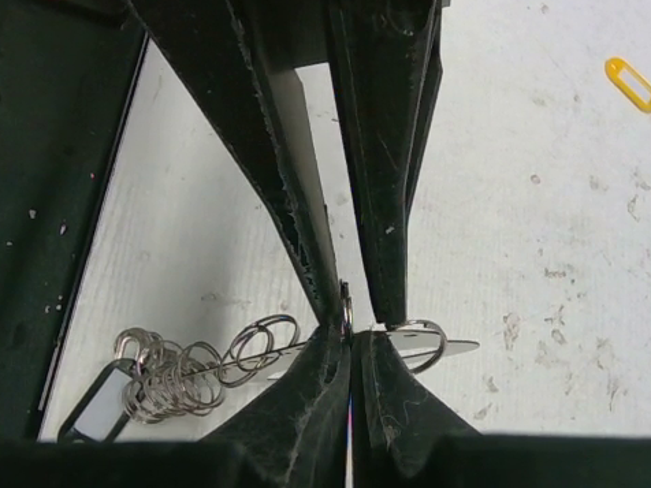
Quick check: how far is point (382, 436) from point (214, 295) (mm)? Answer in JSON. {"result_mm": 222}
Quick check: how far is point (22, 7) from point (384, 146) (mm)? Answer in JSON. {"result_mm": 266}
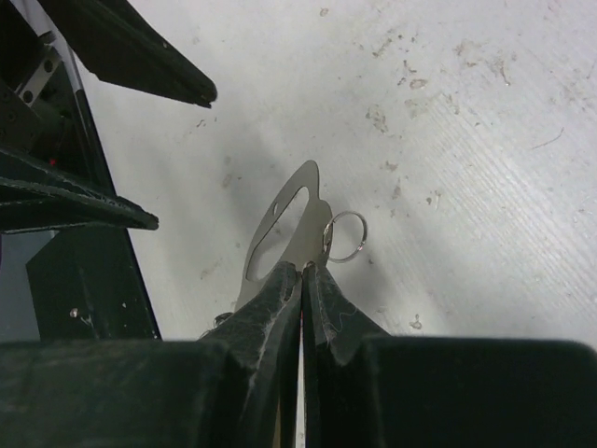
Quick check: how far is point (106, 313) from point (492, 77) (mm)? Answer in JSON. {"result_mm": 341}
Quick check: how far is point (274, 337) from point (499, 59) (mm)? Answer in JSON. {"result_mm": 226}
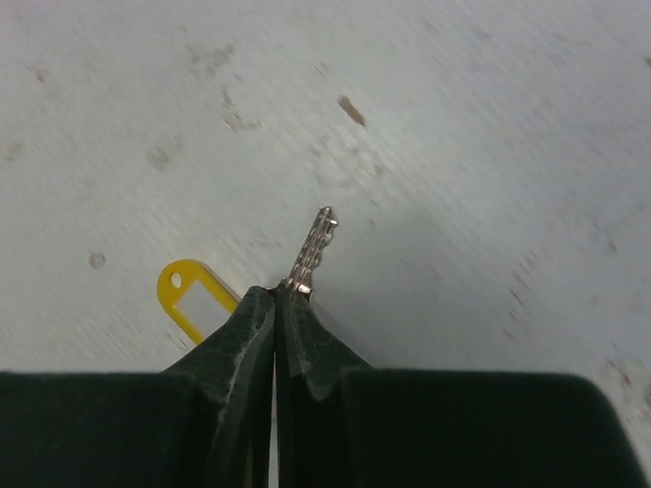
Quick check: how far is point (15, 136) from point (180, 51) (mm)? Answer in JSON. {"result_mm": 77}
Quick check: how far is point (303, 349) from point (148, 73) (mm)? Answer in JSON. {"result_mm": 125}
